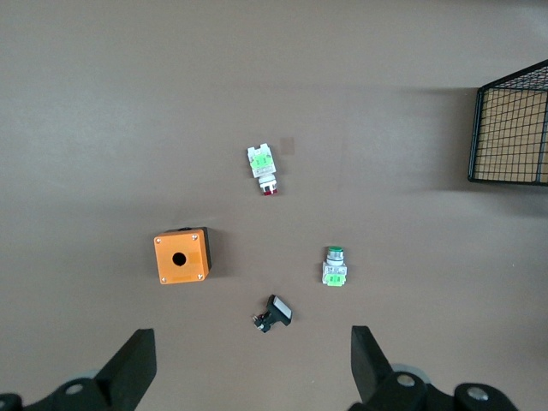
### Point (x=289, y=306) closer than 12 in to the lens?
Nope.

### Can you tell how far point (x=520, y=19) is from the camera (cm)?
53.6 cm.

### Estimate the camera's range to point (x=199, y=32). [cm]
53.5 cm.

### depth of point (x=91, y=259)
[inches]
22.9 in.

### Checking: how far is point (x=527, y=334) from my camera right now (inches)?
23.8 in.

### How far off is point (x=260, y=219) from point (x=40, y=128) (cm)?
40.0 cm.

